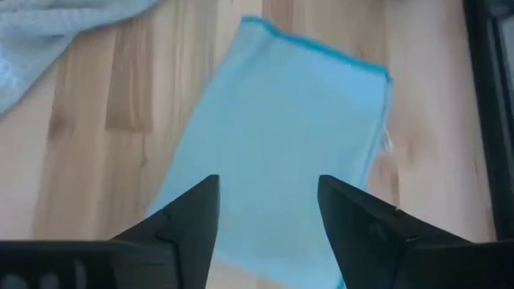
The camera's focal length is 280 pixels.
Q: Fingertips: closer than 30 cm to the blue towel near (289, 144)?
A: yes
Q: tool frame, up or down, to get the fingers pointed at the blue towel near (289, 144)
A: down
